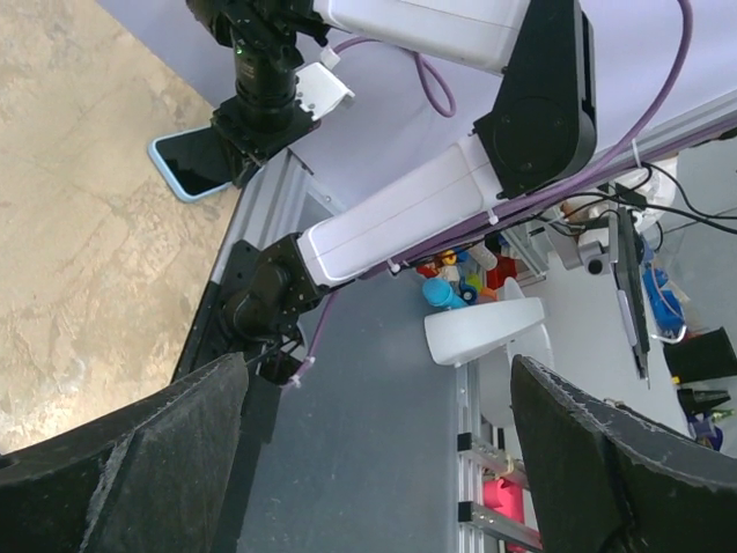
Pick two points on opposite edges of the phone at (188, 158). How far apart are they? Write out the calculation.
Actual size ≈ 7.8 cm
Edges: (179, 133), (204, 197)
Apparent size = √((204 - 179)² + (197 - 133)²) = 69 px
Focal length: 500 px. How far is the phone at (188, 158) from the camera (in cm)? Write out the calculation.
Distance = focal length · actual size / apparent size = 500 · 7.8 / 69 = 56.5 cm
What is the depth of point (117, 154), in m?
0.502
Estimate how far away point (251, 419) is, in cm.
52.1
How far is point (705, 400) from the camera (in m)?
2.281
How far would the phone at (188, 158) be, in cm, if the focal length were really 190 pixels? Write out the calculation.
Distance = focal length · actual size / apparent size = 190 · 7.8 / 69 = 21.5 cm
